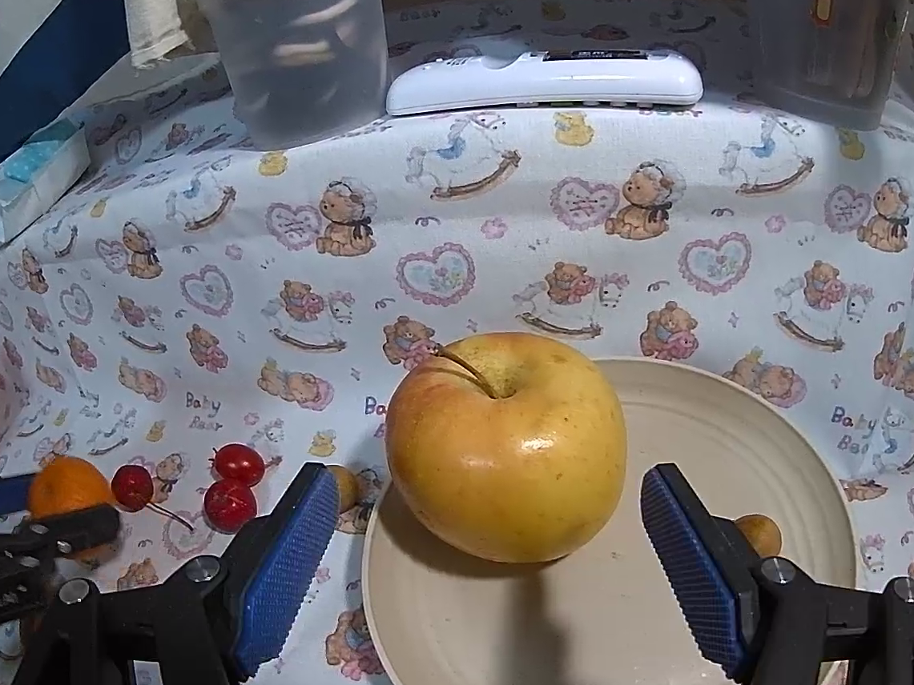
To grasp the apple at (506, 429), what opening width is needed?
0.082 m.
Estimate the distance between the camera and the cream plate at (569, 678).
0.144 m.
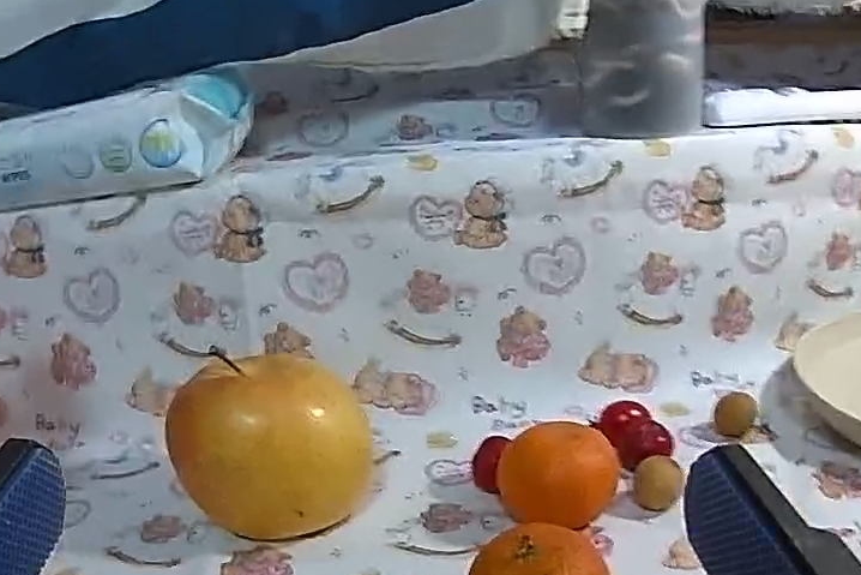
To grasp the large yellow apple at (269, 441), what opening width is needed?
0.086 m.
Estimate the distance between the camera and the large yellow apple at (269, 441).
0.285 m.
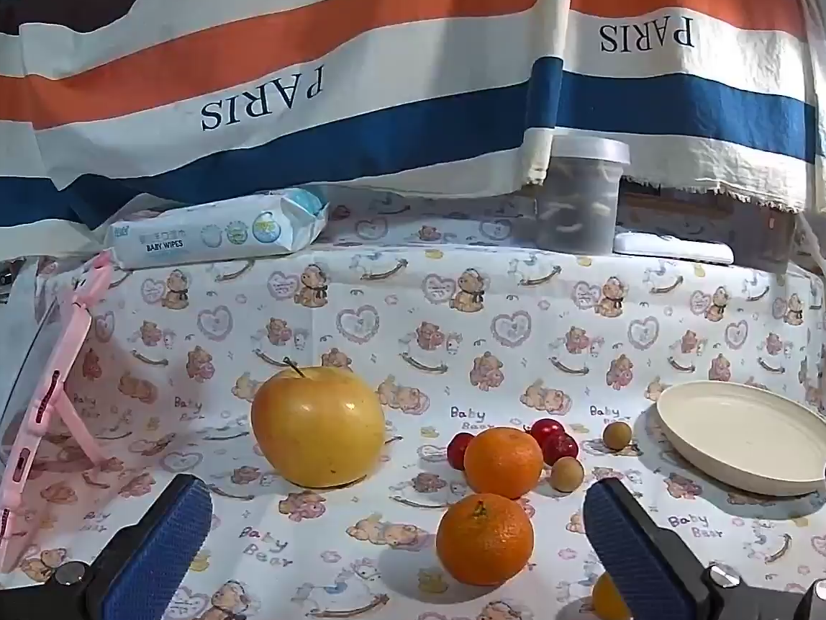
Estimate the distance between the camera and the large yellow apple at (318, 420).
0.265 m.
